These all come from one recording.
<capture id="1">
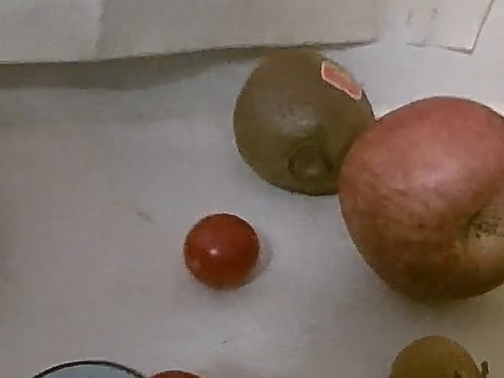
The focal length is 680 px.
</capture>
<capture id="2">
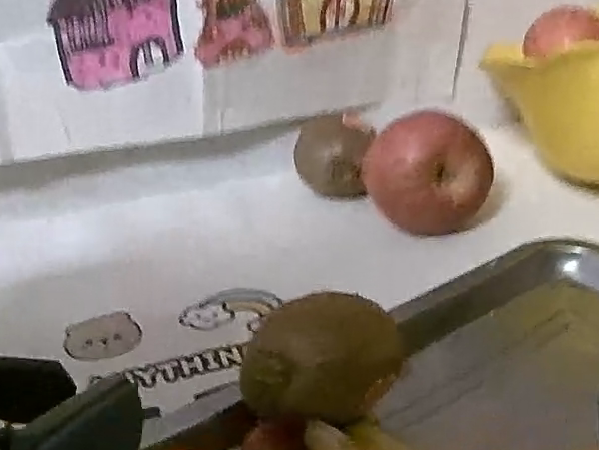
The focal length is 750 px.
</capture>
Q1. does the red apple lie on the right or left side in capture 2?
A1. right

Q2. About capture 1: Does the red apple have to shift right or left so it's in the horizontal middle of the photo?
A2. left

